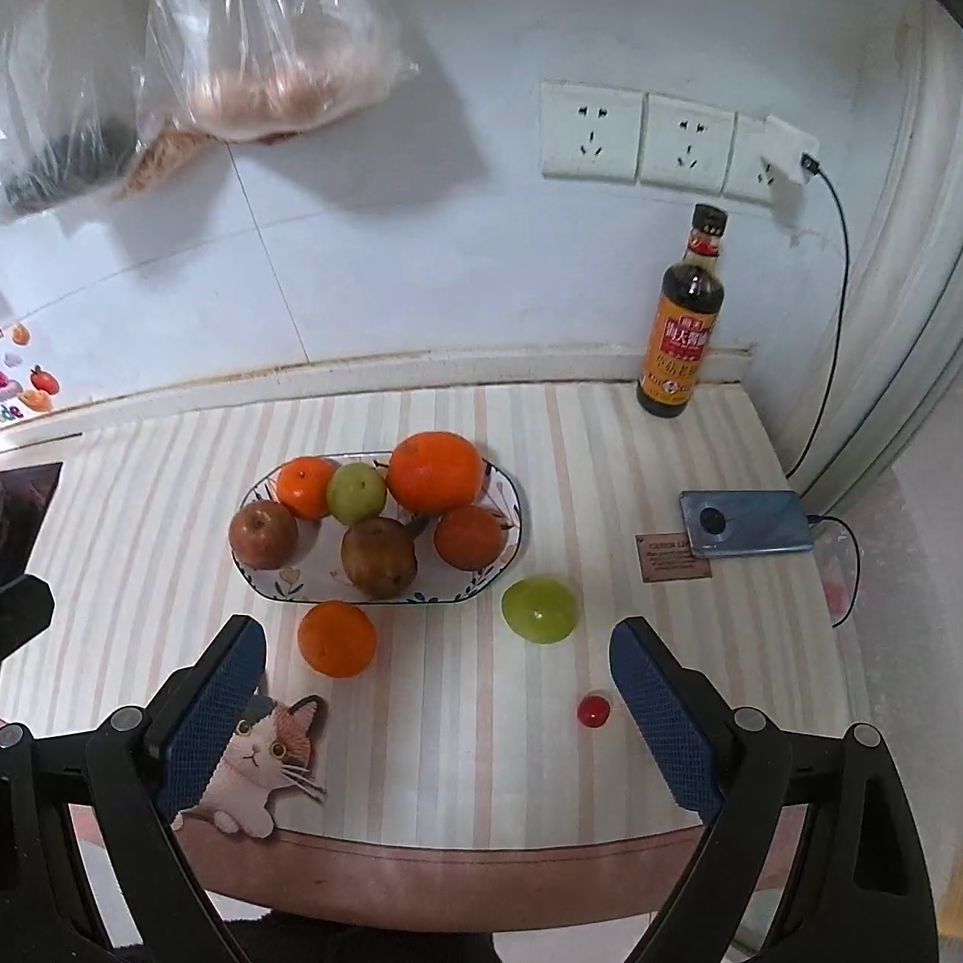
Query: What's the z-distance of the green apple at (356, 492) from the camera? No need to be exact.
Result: Its depth is about 397 mm.
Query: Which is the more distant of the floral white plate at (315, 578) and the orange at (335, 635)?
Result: The floral white plate is further away.
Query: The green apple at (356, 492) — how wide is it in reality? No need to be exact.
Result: I'd put it at 55 mm.
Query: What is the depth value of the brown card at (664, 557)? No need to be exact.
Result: Roughly 406 mm from the viewpoint.
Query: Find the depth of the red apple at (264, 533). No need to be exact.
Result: I'd estimate 389 mm.
